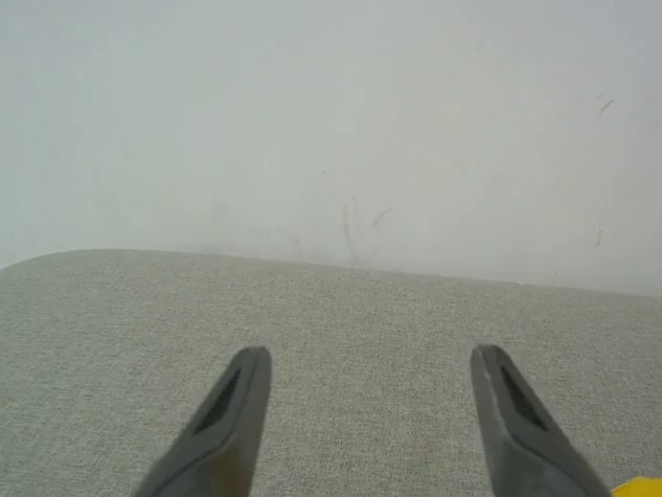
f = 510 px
depth reading for the spot at pixel (x=212, y=478) (inches) = 3
camera range to the spot at pixel (x=200, y=218) (inches) = 24
lens-to-spot at pixel (x=220, y=288) distance (inches) = 16
the spot at pixel (x=109, y=404) compared to the spot at pixel (x=324, y=299), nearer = spot at pixel (x=109, y=404)
the spot at pixel (x=215, y=114) camera range (inches) = 21
range to the spot at pixel (x=340, y=107) (inches) = 20
